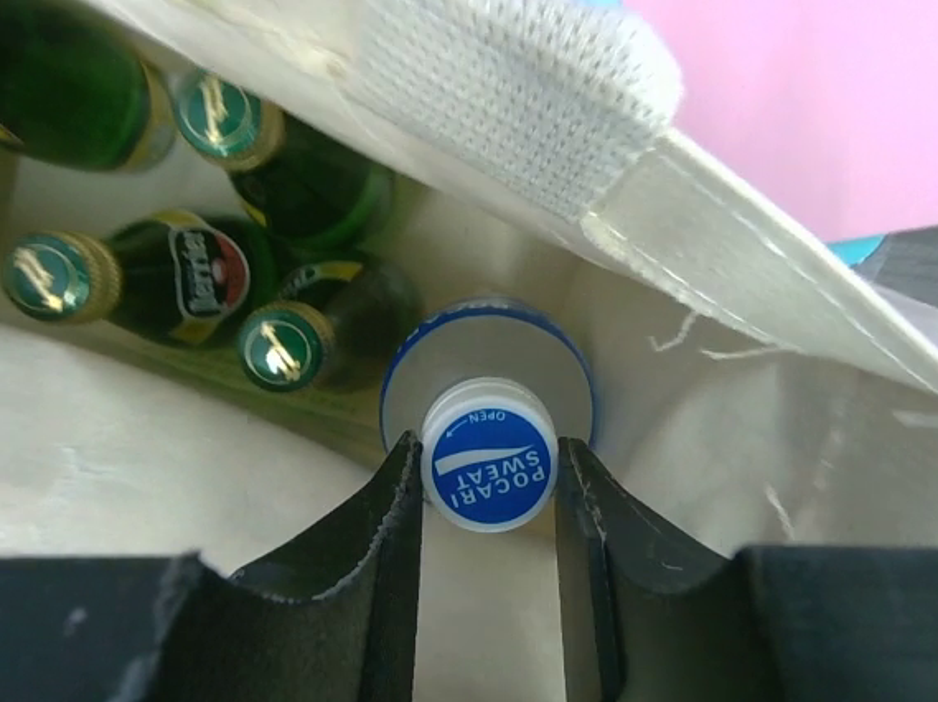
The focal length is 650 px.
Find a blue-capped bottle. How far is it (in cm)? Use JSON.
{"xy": [490, 383], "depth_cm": 13.9}
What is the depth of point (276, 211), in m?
0.251
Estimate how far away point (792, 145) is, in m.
0.373
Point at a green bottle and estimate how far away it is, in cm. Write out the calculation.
Pixel: (73, 99)
Endpoints: (44, 160), (92, 24)
Apparent size = sqrt((92 - 44)**2 + (160 - 24)**2) = 144 px
Actual size ~ 6.3 cm
Depth = focal length * actual size / apparent size = 650 * 6.3 / 144 = 28.4 cm
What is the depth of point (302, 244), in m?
0.284
